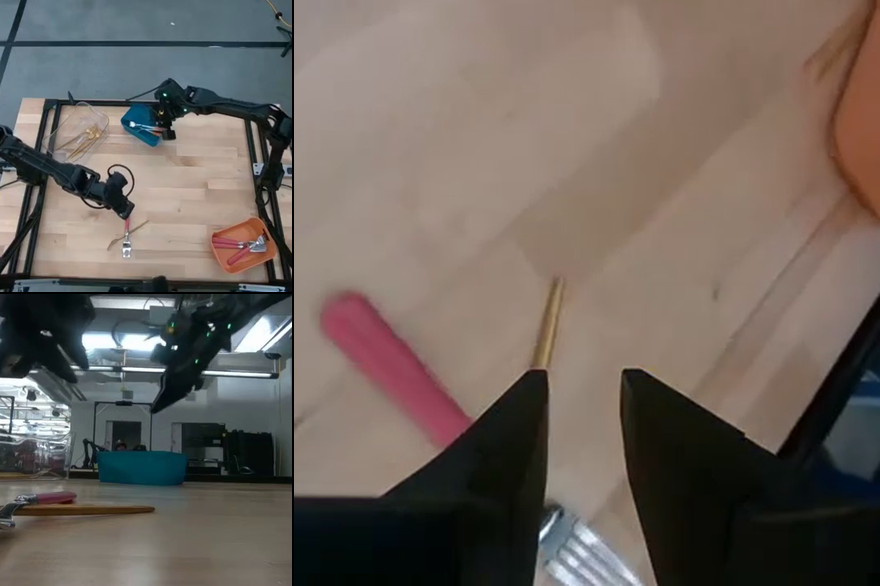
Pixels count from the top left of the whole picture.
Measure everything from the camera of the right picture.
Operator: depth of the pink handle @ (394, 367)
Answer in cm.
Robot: 19.9 centimetres
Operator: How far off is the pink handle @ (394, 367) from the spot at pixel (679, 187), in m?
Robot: 0.180 metres
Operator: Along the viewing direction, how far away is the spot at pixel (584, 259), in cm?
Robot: 25.9 centimetres
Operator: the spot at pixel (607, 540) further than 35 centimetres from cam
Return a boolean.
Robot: false
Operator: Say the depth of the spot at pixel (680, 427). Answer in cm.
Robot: 7.9 centimetres
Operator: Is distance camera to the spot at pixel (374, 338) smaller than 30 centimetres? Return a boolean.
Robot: true
